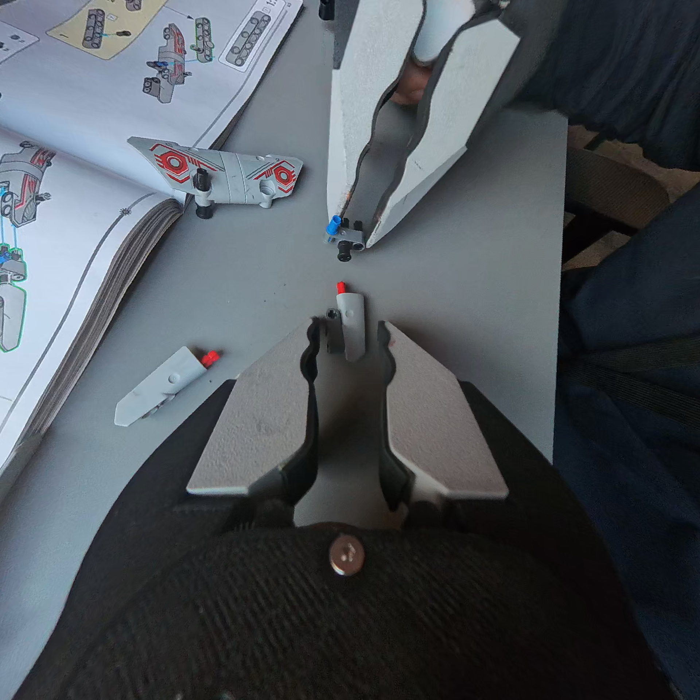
- The spot at x=399, y=6 — depth?
- 11.5 centimeters.
- From this vantage point, how far off is the spot at x=553, y=206?
- 22.4 centimeters.
- Quick one: how much further out is the spot at x=123, y=283 than the spot at x=424, y=396?
- 4.2 centimeters.
- How much depth separates the spot at x=81, y=194 from the spot at x=685, y=417?
- 5.2 centimeters.
- What's the distance from my viewpoint to the spot at x=374, y=269?
- 17.3 centimeters.
